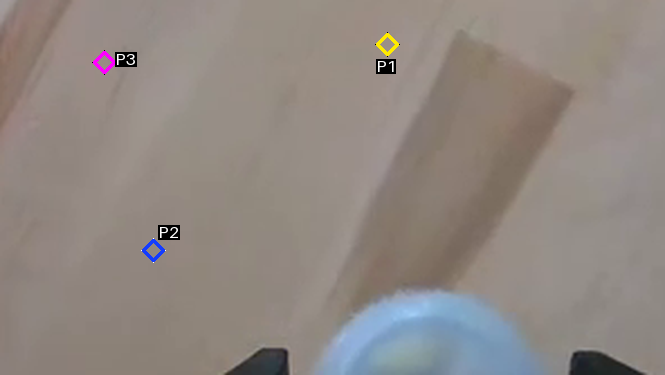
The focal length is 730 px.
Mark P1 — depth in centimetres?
Approximately 17.8 centimeters.

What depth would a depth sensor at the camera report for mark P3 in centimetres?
It's about 17.5 centimeters away.

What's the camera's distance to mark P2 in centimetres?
Roughly 16.2 centimeters.

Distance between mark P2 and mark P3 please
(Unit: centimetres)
About 4.6 centimeters, straight-line.

